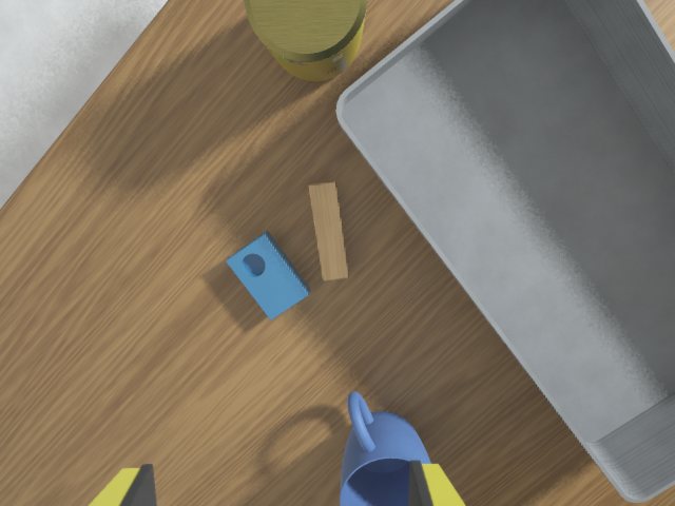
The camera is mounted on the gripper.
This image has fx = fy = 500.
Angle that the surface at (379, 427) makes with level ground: 84 deg
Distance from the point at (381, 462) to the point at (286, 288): 200 mm
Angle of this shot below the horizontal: 77 deg
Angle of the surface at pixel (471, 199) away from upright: 90 deg
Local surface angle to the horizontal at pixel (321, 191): 0 deg
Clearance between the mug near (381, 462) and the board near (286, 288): 90 mm
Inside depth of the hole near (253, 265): 10 mm
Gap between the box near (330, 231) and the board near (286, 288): 15 mm
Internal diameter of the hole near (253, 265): 20 mm
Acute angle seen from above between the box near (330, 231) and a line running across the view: 82 deg
